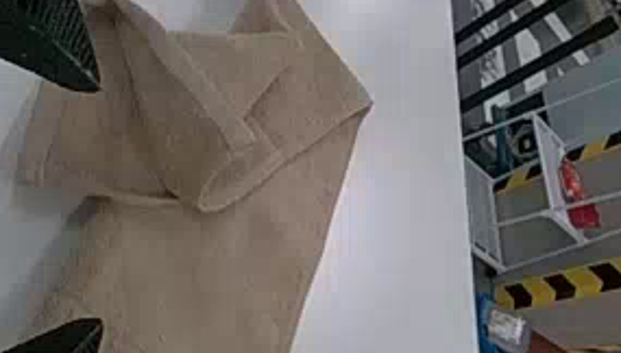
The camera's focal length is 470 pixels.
**Point (482,155): how much farther than point (508,229)? I need it in metres.**
About 0.38 meters.

**Distance from point (530,190) to point (508,229)? I need it in metres.**
About 0.23 meters.

**What's the additional depth of point (530,190) compared with point (369,99)? I need it in metres.**
About 1.97 meters.

**Is it point (569,118) or point (134,105) that's closer to the camera?**
Point (134,105).

**How far away from the viewer does point (430,51) sit? I need it in metres.**
About 0.76 meters.

**how far away is point (369,99) from point (430,51)
I need it in metres.**
About 0.30 meters.

**how far apart point (482,155) and point (134,105)
I need it in metres.**
About 2.74 meters.

